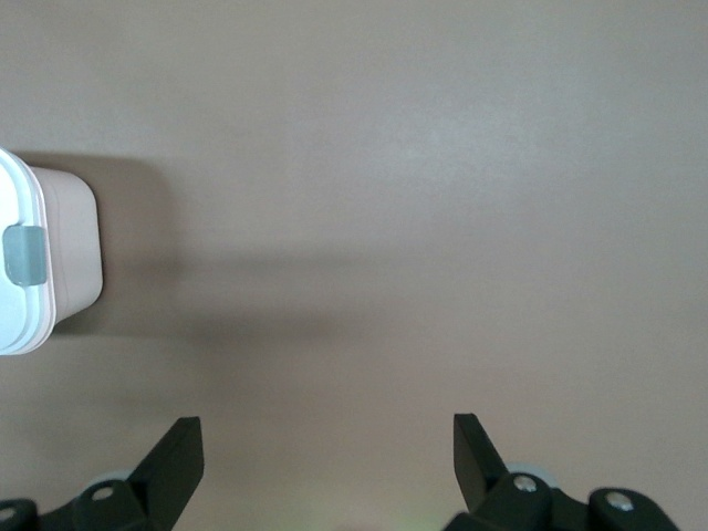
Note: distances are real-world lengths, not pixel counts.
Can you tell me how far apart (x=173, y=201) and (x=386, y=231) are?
0.298 meters

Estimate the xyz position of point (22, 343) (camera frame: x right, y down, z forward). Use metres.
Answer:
(-0.335, 0.077, 0.426)

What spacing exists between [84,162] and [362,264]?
0.410 m

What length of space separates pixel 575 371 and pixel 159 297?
602 mm

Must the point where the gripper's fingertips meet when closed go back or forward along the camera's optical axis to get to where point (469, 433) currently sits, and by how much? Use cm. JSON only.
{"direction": "back", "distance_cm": 2.2}

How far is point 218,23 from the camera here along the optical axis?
1.791 ft

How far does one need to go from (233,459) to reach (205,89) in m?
0.539

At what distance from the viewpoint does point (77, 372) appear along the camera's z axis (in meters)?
0.644

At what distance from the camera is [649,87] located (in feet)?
1.733

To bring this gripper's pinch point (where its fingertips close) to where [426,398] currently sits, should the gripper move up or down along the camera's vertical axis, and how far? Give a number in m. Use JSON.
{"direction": "down", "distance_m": 0.131}

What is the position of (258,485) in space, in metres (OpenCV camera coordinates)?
(-0.153, 0.338, 0.660)

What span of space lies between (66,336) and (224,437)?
0.279m

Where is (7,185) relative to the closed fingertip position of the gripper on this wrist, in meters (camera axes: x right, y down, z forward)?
(-0.326, -0.139, 0.244)

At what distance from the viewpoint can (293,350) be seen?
0.618 meters

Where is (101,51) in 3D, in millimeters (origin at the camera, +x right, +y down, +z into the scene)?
(-338, -286, 561)

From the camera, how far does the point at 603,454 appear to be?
24.32 inches

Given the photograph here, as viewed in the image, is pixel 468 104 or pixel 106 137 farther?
pixel 106 137

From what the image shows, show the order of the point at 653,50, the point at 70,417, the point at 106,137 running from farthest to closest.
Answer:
the point at 70,417
the point at 106,137
the point at 653,50

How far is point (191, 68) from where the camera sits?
55.8 cm

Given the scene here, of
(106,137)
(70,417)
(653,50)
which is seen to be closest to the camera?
(653,50)

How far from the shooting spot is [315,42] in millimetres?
543

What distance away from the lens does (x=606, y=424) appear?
2.001ft

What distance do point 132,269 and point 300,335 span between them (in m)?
0.259

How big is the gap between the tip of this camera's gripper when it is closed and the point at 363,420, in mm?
497

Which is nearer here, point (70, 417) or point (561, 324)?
point (561, 324)

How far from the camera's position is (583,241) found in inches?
22.32

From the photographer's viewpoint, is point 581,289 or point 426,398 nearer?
point 581,289
